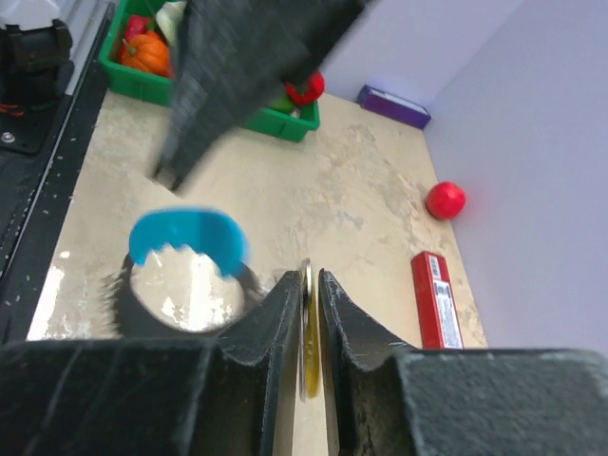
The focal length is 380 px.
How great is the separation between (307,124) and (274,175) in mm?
114

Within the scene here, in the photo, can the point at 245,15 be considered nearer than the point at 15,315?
Yes

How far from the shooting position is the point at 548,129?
656 mm

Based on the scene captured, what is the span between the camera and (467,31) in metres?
0.805

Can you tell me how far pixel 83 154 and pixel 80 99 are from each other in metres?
0.109

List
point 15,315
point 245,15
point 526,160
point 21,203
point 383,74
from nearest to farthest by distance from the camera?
point 245,15
point 15,315
point 21,203
point 526,160
point 383,74

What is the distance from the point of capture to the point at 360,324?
0.092 m

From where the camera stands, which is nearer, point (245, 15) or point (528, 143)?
point (245, 15)

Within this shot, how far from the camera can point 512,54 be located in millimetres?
755

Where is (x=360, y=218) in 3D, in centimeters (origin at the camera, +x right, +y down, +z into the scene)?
(9.3, -3.0, 70.9)

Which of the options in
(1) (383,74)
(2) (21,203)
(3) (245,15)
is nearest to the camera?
(3) (245,15)

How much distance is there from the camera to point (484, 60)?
2.690ft

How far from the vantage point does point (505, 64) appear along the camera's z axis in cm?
76.6

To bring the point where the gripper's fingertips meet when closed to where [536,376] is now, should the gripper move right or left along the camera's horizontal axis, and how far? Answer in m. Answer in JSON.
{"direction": "right", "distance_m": 0.021}

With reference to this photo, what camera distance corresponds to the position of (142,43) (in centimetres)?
57.7

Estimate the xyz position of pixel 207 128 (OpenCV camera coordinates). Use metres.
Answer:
(-0.031, -0.031, 0.110)

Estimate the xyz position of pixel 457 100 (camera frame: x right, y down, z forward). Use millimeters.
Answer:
(344, -315, 876)

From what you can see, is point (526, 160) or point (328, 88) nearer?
point (526, 160)

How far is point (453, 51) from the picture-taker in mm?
843

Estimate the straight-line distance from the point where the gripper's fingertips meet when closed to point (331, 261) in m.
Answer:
0.480

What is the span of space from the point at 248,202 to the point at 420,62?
1.827 feet

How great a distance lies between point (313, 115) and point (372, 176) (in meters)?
0.181

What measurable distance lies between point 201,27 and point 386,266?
1.989 feet

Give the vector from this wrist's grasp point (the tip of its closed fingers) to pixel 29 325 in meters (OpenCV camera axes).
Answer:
(-0.307, 0.082, 0.255)

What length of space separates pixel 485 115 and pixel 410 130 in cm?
19.7

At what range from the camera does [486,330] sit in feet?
2.288

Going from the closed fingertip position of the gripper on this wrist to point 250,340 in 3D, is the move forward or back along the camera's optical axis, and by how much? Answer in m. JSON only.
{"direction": "back", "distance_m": 0.068}
